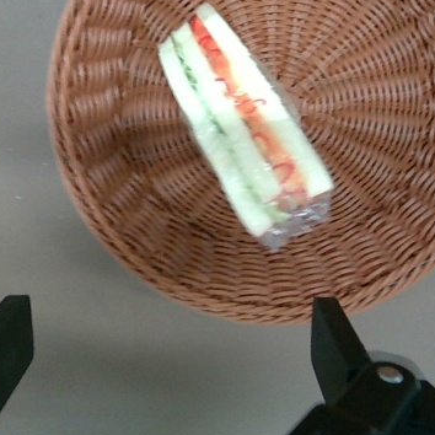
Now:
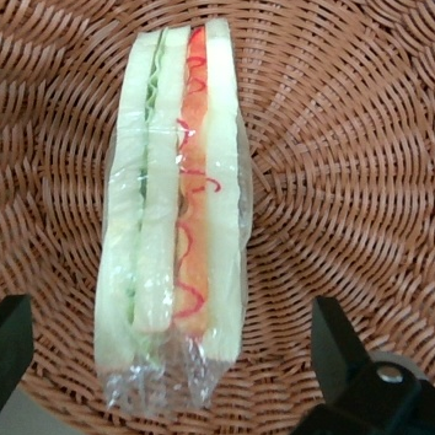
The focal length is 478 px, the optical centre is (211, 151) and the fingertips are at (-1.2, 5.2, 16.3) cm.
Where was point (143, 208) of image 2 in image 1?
[226, 139]
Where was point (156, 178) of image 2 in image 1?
[223, 119]
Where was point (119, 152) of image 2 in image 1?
[192, 119]
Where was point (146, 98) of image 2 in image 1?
[188, 80]
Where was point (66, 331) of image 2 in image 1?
[227, 268]
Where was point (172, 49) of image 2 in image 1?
[185, 42]
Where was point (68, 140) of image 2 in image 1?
[153, 144]
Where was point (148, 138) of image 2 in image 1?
[204, 101]
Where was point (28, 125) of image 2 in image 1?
[123, 150]
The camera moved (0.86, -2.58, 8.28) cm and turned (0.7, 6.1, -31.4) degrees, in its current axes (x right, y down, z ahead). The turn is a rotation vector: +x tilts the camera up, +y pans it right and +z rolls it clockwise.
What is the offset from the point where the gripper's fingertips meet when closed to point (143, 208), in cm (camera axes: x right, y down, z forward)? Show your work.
Same point in image 1: (226, 139)
Lens distortion: small
With the camera's turn undone = (226, 139) rotated by (-0.7, -6.1, 31.4) degrees = (180, 141)
Shift in y = 141 − 208 = -67 px
Pixels from centre = 141 − 151 = -10 px
Depth = (focal length × move down − pixels from centre × move ahead) ÷ shift = (478 × (-2.58) − (-10) × 8.28) ÷ (-67) = (-1233.24 − (-82.8)) ÷ (-67) = -1150.44 ÷ (-67) = 17.2 cm
Right of the camera = (x − centre x) × depth ÷ focal length = (143 − 211) × 17.2 ÷ 478 = -2.4 cm
Down from the camera = (y − centre y) × depth ÷ focal length = (208 − 151) × 17.2 ÷ 478 = 2.1 cm
From the fingertips = (right, down, depth) − fingertips = (-2.4, 2.1, 17.2) − (-1.2, 5.2, 16.3) = (-1.2, -3.1, 0.9) cm
Between the fingers? no
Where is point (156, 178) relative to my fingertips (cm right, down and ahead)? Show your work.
Same point in image 1: (223, 119)
Lens distortion: small
With the camera's turn undone = (223, 119) rotated by (-0.7, -6.1, 31.4) degrees = (188, 122)
Shift in y = 122 − 178 = -56 px
Pixels from centre = 122 − 151 = -29 px
Depth = (focal length × move down − pixels from centre × move ahead) ÷ shift = (478 × (-2.58) − (-29) × 8.28) ÷ (-56) = (-1233.24 − (-240.12)) ÷ (-56) = -993.12 ÷ (-56) = 17.7 cm
Right of the camera = (x − centre x) × depth ÷ focal length = (156 − 211) × 17.7 ÷ 478 = -2.0 cm
Down from the camera = (y − centre y) × depth ÷ focal length = (178 − 151) × 17.7 ÷ 478 = 1.0 cm
From the fingertips = (right, down, depth) − fingertips = (-2.0, 1.0, 17.7) − (-1.2, 5.2, 16.3) = (-0.8, -4.2, 1.4) cm
Between the fingers? no
